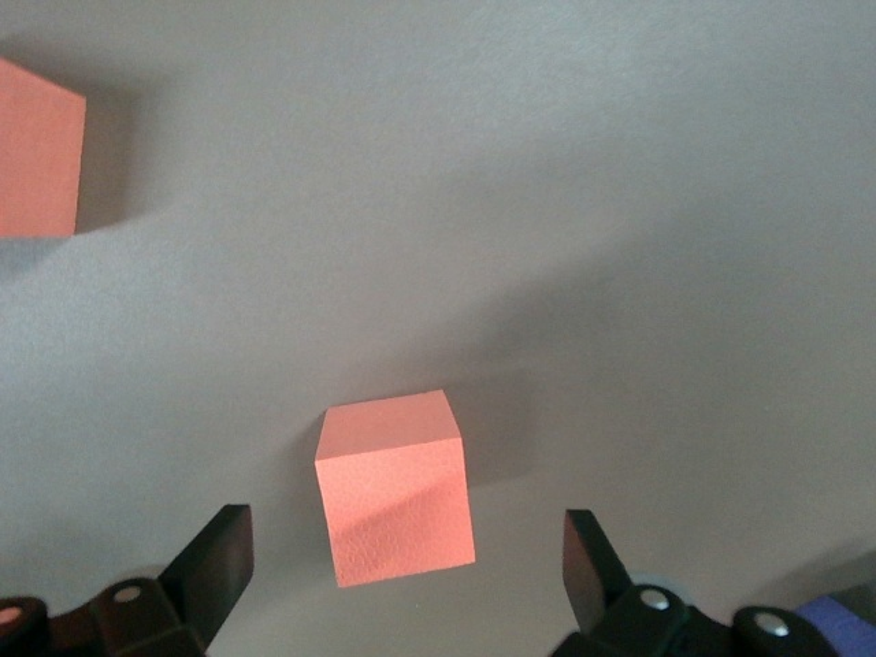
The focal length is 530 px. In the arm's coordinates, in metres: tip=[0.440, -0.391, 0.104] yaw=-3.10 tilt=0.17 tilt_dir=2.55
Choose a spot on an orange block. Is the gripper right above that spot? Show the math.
Orange block: pixel (397, 486)
Going straight down, the gripper lands at: (399, 465)
Error right in the picture ≈ -0.001 m
Error up in the picture ≈ -0.009 m
Picture right, in the arm's axes = (cos(yaw), sin(yaw)) = (cos(-3.10), sin(-3.10)) = (-0.999, -0.042)
Picture up, in the arm's axes = (-sin(yaw), cos(yaw)) = (0.042, -0.999)
Move = error right * picture right + error up * picture up = -0.001 * (-0.999, -0.042) + (-0.009) * (0.042, -0.999) = (0.001, 0.009) m
Goal = tip + move = (0.440, -0.391) + (0.001, 0.009) = (0.441, -0.382) m
Distance to move = sqrt(0.001^2 + 0.009^2) = 0.009 m
Lined up (within 0.02 m)? 0.009 < 0.02, so yes
